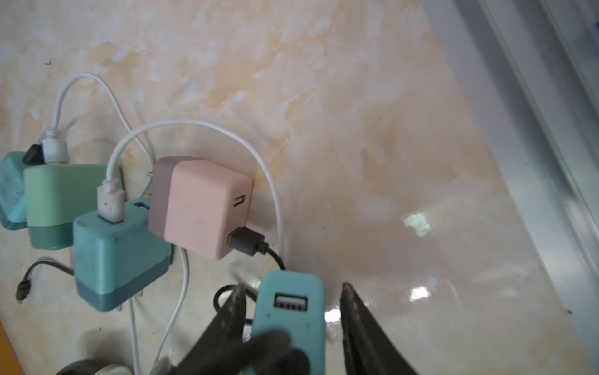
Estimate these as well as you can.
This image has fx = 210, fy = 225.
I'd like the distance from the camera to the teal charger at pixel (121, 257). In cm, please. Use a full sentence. The teal charger at pixel (121, 257) is at a depth of 10.7 cm.
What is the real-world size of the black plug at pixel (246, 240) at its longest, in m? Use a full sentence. Judging from the image, the black plug at pixel (246, 240) is about 0.020 m long.
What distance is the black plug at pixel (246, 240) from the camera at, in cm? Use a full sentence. The estimated depth of the black plug at pixel (246, 240) from the camera is 10.6 cm.
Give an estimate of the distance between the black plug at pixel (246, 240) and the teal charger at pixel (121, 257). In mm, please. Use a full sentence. The segment joining the black plug at pixel (246, 240) and the teal charger at pixel (121, 257) has a length of 64 mm.
